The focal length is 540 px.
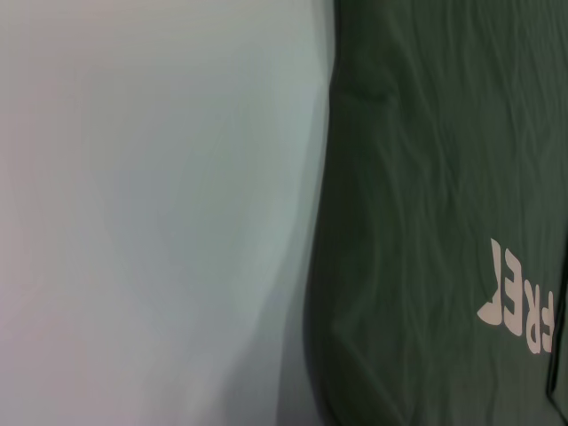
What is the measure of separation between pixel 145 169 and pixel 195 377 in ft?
0.20

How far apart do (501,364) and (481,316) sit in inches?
1.60

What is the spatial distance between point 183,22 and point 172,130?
0.113ft

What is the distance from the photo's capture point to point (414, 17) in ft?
0.93

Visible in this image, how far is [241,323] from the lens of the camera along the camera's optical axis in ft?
0.55

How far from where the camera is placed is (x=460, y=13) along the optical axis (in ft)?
1.11

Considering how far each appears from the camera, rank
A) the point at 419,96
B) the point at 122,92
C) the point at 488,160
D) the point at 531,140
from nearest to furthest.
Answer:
the point at 122,92, the point at 419,96, the point at 488,160, the point at 531,140

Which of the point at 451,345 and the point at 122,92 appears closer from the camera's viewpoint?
the point at 122,92

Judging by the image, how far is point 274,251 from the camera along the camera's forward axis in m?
0.18

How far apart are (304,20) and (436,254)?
0.13 meters

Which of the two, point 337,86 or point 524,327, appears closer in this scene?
point 337,86

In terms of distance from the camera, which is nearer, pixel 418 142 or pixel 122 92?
pixel 122 92

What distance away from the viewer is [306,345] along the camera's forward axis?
0.19m

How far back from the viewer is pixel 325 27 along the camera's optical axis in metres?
0.23

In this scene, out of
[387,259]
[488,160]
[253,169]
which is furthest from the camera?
[488,160]

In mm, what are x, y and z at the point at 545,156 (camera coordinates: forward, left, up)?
(443, -217, 48)

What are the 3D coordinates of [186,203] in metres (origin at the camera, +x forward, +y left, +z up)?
(0.157, 0.026, 0.003)

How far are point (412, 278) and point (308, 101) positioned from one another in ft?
0.29

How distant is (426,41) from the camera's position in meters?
0.29

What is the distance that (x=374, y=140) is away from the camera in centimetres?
22.0

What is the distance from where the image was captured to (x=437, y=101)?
0.956 ft

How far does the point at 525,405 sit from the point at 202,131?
29.9cm

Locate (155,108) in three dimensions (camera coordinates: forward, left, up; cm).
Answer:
(15.3, 3.4, 3.0)
